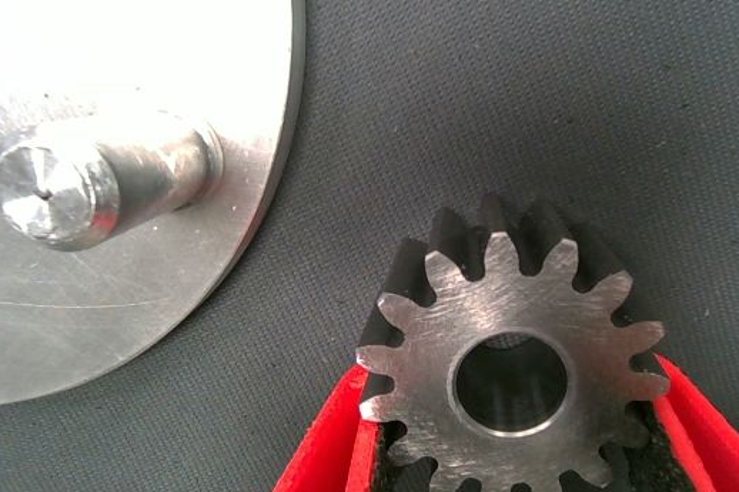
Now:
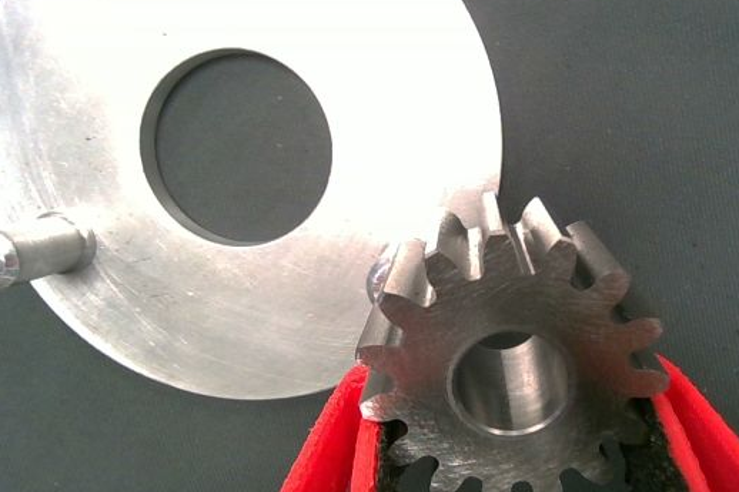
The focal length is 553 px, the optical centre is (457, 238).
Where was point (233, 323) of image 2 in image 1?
out of view
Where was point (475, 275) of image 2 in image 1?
moved
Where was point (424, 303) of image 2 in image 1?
moved
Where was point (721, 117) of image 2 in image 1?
out of view
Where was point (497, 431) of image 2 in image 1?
moved
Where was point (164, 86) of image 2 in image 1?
out of view
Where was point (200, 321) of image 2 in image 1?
out of view
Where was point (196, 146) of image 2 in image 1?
out of view
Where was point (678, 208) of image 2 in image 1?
[631, 0]
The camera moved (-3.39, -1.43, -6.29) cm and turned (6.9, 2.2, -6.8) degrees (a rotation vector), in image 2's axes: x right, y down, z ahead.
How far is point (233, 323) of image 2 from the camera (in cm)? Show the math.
In image 1: out of view, so can't triangulate
Estimated depth ≈ 14.9 cm
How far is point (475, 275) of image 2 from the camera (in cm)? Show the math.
In image 1: it moved, so can't triangulate
Estimated depth ≈ 7.0 cm
